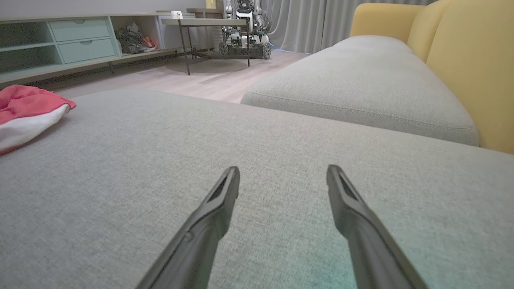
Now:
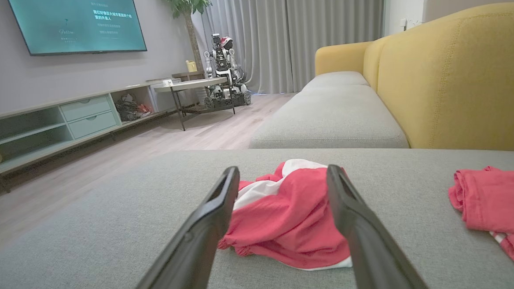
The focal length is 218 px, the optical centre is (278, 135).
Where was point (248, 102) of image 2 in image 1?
[267, 56]
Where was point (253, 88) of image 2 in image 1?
[276, 41]
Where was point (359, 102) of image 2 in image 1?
[408, 68]
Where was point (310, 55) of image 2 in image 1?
[347, 14]
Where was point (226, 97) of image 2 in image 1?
[243, 46]
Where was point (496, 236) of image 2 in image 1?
out of view
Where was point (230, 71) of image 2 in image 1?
[253, 16]
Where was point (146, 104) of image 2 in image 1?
[153, 38]
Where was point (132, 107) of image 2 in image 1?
[137, 38]
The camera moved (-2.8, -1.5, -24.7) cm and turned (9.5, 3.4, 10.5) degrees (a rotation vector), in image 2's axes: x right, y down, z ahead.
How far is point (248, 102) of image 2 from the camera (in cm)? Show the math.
Same point in image 1: (267, 56)
Lens distortion: small
Corrected for the turn = (267, 56) rotated by (-9.5, -3.4, -10.5) degrees = (244, 99)
Parallax in x = 244 - 248 = -4 px, too small to triangulate
Depth ≈ 324.1 cm
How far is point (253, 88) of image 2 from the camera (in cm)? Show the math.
Same point in image 1: (276, 41)
Lens distortion: small
Corrected for the turn = (276, 41) rotated by (-9.5, -3.4, -10.5) degrees = (250, 84)
Parallax in y = 84 - 88 = -4 px, too small to triangulate
Depth ≈ 416.5 cm
